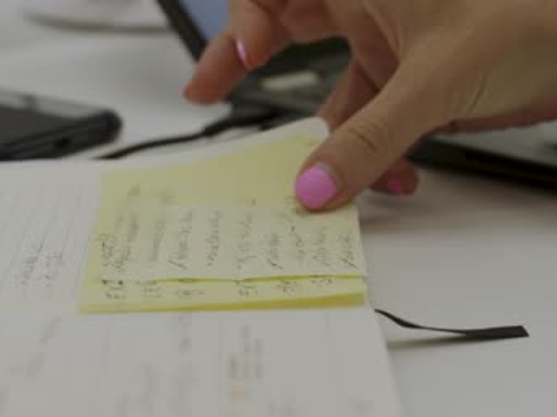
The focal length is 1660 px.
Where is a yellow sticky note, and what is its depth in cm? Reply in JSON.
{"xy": [222, 237], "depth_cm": 47.1}
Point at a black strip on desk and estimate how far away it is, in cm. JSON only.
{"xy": [463, 331], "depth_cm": 43.8}
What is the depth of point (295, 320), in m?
0.424
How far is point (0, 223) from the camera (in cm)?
47.7
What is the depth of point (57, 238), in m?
0.469
